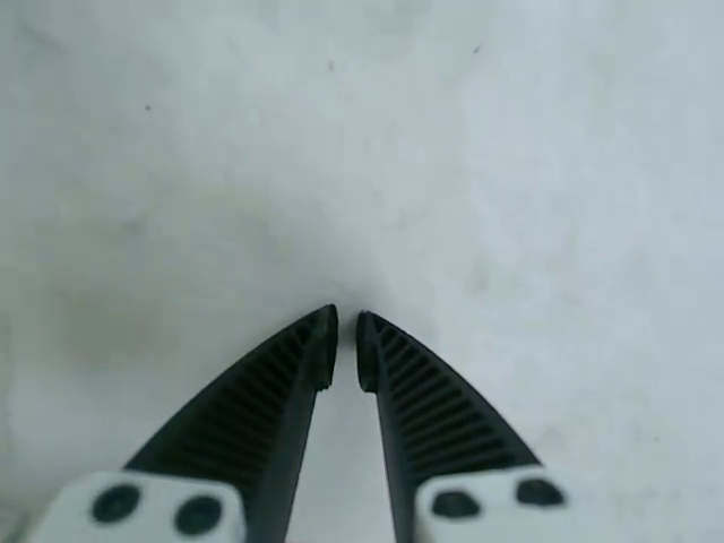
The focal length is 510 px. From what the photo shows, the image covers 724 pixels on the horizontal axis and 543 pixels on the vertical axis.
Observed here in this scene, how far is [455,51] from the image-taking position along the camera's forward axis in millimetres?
127

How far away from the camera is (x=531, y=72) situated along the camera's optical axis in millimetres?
129

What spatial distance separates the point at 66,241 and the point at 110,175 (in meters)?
0.02

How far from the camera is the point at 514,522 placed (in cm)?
7.3

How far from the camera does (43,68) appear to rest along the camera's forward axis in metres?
0.12

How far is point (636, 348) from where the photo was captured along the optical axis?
5.97 inches

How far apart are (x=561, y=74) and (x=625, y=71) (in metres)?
0.02

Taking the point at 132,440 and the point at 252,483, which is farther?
the point at 132,440

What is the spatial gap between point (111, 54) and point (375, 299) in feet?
0.29

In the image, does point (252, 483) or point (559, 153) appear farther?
point (559, 153)

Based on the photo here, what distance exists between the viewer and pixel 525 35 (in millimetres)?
127

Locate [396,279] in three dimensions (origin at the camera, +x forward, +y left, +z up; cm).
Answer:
(14.1, -0.7, -0.2)

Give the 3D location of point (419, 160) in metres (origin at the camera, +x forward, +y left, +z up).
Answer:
(0.133, -0.012, 0.029)

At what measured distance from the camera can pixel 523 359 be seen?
0.494ft

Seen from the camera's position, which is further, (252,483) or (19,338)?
(19,338)

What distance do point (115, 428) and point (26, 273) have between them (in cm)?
5.0

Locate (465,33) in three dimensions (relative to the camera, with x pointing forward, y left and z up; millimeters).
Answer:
(126, -23, 59)

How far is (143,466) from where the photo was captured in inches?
3.19

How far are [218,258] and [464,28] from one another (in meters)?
0.09

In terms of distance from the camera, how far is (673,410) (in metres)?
0.16

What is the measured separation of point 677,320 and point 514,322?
4.8 centimetres
